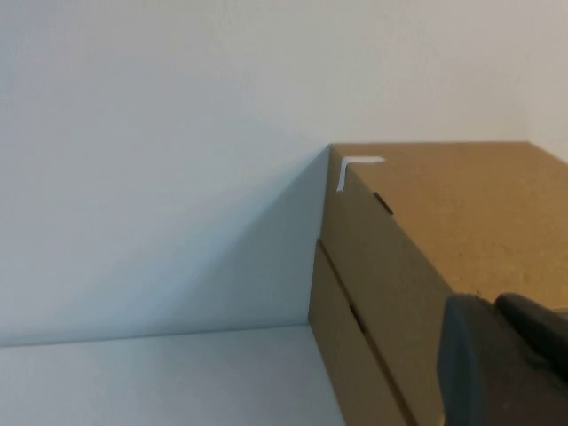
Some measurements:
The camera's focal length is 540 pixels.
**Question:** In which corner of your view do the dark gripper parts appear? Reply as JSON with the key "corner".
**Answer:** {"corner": "bottom right"}

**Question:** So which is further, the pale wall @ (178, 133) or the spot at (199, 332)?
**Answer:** spot at (199, 332)

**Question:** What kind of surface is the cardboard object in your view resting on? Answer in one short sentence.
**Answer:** It is resting on a plain white surface.

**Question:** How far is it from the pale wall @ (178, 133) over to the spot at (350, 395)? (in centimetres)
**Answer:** 35.1

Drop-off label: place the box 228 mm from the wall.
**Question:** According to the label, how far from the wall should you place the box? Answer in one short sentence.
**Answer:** The box should be placed 228 mm from the wall.

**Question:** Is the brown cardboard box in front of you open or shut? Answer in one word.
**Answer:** Shut

